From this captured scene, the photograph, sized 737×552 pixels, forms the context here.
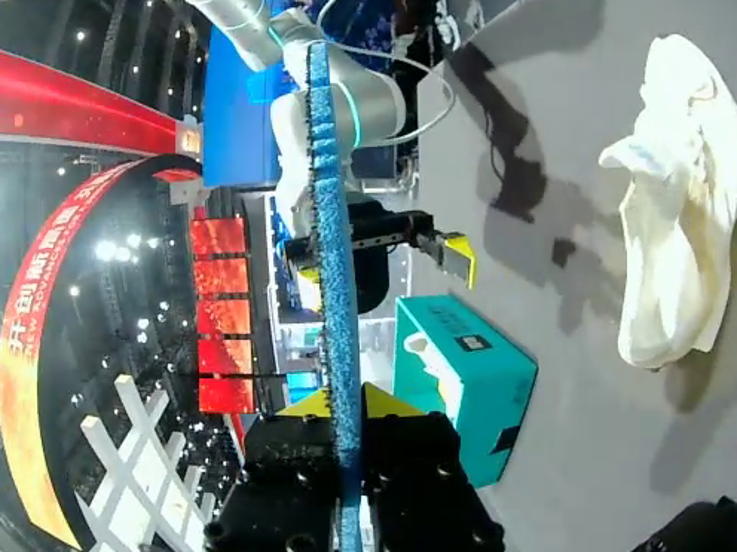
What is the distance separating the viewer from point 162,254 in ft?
19.042

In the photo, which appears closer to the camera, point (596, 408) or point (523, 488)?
point (596, 408)

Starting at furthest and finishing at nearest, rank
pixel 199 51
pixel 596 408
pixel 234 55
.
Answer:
1. pixel 199 51
2. pixel 234 55
3. pixel 596 408

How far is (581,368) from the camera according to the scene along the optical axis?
336mm

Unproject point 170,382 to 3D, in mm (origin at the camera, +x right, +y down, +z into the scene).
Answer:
(-4486, 2430, 5820)

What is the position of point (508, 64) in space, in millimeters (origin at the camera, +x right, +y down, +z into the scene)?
(245, -367, 416)

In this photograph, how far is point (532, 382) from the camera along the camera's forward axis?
1.439 ft

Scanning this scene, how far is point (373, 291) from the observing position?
30.3cm

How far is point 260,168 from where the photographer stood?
205.7 centimetres

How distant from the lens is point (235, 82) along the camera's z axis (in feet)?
5.990

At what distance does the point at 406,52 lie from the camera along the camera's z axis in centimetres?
277.6

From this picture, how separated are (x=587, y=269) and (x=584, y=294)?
33mm

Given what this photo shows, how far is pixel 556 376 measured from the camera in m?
0.386

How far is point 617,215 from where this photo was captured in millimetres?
272

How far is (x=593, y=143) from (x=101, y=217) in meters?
6.003

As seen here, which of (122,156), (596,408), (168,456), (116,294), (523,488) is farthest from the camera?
(168,456)

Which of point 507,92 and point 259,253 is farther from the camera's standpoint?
point 259,253

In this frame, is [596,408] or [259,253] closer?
[596,408]

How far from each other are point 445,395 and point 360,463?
0.795 meters

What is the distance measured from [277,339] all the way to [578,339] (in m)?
7.350

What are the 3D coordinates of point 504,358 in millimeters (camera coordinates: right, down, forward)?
(218, 133, 460)

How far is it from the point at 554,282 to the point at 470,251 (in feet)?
0.903

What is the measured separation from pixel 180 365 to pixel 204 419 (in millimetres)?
1561
